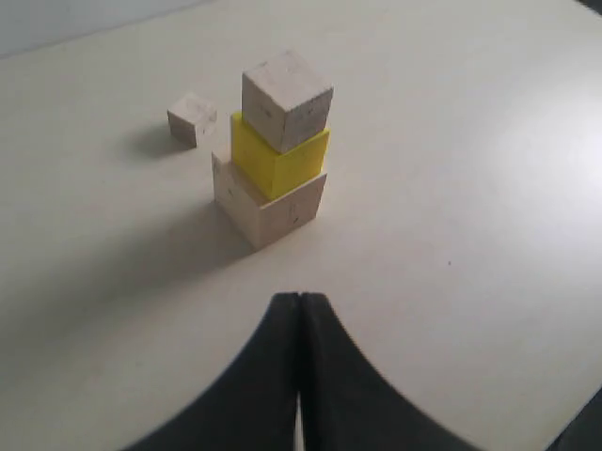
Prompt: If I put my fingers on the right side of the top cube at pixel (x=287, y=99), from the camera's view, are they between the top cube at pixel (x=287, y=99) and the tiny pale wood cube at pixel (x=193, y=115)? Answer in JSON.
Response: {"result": "no"}

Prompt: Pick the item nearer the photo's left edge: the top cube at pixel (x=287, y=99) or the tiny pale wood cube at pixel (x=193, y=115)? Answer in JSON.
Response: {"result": "the tiny pale wood cube"}

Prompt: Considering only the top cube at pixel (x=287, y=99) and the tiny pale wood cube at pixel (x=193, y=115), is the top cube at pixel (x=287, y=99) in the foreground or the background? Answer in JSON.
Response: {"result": "the foreground"}

